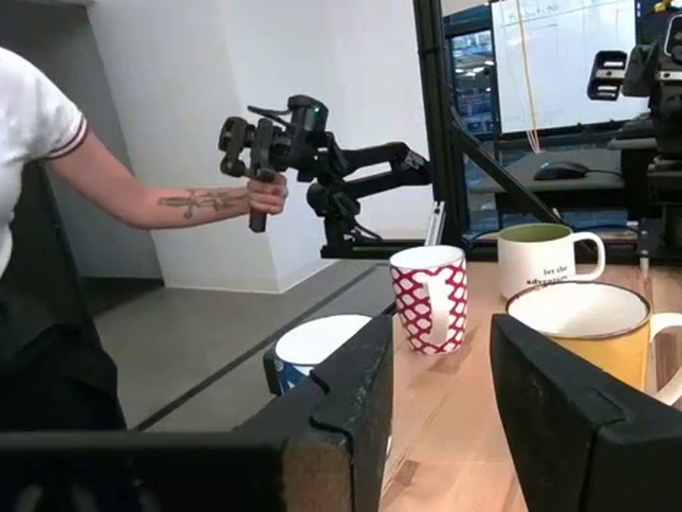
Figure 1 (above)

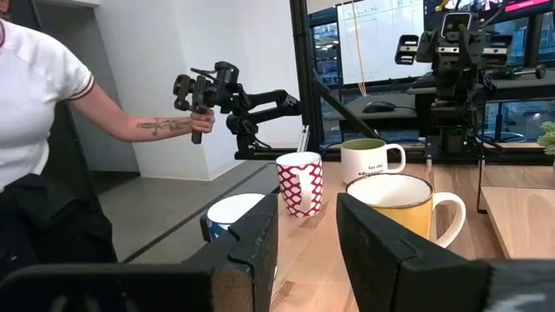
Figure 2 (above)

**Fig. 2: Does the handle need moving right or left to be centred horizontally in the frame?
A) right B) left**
B

